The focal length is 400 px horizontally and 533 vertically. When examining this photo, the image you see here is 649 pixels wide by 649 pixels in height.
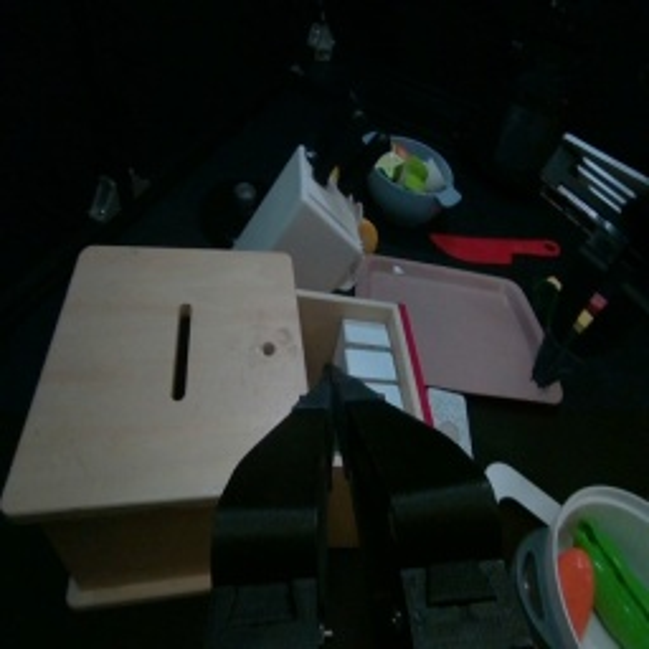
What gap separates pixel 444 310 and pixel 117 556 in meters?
0.366

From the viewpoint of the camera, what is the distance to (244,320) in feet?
0.848

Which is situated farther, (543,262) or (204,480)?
(543,262)

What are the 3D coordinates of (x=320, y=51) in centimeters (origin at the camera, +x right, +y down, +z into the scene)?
(-1.1, -44.5, 85.1)

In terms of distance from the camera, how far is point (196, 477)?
198 mm

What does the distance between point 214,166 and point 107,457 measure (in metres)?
0.425

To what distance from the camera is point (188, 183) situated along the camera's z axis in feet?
1.720

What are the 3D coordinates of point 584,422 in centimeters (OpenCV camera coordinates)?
(26.5, 7.3, 40.4)

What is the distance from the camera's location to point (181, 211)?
49.1 cm

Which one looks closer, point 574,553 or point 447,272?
point 574,553

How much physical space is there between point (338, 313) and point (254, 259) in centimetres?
7.1

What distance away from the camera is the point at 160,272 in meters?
0.269

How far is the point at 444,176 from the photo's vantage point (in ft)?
1.788

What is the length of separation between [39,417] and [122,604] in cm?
11.4

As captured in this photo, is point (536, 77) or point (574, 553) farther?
point (536, 77)

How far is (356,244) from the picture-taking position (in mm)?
330

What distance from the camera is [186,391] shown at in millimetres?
223
